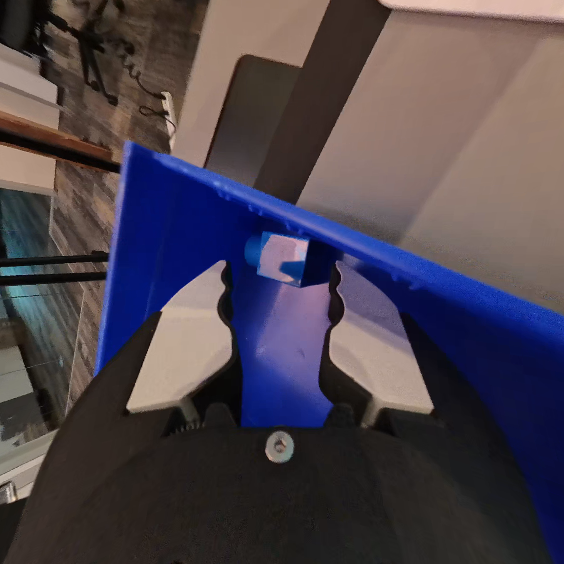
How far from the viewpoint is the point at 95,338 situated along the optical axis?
252.5 centimetres

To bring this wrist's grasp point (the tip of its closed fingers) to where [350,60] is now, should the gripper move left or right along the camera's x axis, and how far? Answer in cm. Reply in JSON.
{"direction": "right", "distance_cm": 4.5}

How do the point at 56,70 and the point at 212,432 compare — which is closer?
the point at 212,432

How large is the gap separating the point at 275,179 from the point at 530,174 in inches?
5.95

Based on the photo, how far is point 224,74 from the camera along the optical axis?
21.8cm

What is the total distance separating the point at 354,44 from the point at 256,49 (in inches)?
3.52

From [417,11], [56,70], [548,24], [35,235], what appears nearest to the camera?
[548,24]

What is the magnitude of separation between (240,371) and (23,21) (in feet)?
8.08

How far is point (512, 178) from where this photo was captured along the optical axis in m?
0.12

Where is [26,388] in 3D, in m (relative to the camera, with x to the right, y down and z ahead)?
(-4.256, 1.772, 3.939)

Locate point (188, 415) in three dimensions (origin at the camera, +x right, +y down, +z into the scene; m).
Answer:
(-0.025, 0.036, 0.063)

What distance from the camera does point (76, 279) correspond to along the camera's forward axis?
4.171 ft

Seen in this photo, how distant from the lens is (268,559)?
0.119 feet

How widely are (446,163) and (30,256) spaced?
17.830ft

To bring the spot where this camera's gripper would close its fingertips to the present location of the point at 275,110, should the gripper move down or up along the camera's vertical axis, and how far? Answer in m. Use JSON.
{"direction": "up", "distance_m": 0.126}

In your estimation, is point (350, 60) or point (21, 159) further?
point (21, 159)

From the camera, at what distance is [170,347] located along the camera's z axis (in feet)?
0.25

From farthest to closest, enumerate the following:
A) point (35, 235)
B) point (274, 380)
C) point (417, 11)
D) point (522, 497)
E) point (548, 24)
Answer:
1. point (35, 235)
2. point (274, 380)
3. point (417, 11)
4. point (548, 24)
5. point (522, 497)

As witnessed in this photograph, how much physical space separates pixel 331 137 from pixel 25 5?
2.37 metres

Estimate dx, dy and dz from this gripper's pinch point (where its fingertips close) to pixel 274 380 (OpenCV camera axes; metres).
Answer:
(-0.006, 0.097, 0.065)

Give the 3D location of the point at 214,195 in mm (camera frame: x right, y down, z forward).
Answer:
(-47, -60, 164)

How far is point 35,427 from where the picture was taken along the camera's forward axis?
3582mm

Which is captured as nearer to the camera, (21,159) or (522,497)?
(522,497)

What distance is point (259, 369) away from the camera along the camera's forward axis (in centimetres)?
21.7

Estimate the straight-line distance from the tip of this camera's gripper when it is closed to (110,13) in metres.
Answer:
2.99

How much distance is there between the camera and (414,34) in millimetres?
134

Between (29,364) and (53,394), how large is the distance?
1.22 m
